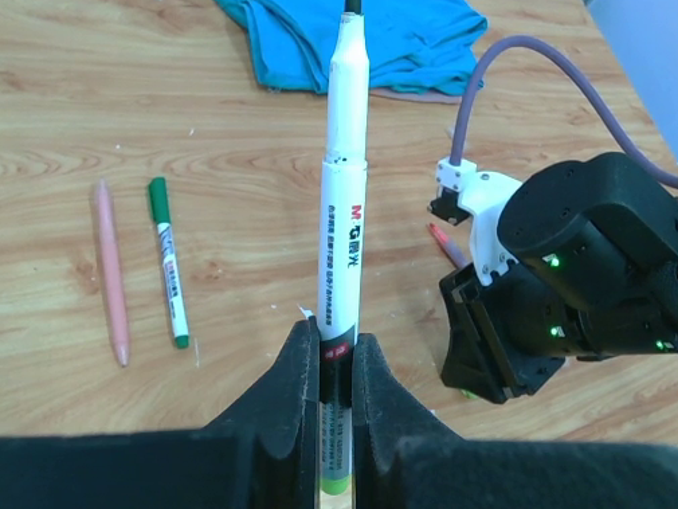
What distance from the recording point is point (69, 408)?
0.34 meters

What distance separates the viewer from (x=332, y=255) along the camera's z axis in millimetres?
121

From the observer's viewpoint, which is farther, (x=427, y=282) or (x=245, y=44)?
(x=245, y=44)

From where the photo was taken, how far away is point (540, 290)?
0.32m

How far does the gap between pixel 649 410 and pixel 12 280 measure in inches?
22.81

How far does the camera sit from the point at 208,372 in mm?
379

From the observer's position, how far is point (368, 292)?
0.46 m

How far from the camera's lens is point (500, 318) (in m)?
0.34

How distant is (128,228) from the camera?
40.5cm

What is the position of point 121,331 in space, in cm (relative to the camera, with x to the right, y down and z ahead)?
(-15.1, 5.3, 36.3)

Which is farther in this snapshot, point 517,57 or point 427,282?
point 517,57

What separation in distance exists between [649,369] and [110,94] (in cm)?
59.2

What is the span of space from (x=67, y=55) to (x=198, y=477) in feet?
1.68

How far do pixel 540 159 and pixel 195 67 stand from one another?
406mm

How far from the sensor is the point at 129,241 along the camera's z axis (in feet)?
1.31

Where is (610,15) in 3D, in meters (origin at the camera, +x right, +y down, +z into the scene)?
(0.453, -0.399, 0.881)

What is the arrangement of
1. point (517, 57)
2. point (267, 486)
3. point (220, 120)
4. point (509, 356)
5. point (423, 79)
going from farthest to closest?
point (517, 57), point (423, 79), point (220, 120), point (509, 356), point (267, 486)

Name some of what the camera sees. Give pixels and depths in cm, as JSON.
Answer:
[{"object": "white-barrelled pen", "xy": [344, 190], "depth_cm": 11.4}, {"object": "pink pen", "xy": [110, 270], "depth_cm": 37.7}, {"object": "green-capped pen", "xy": [168, 261], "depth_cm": 39.6}]
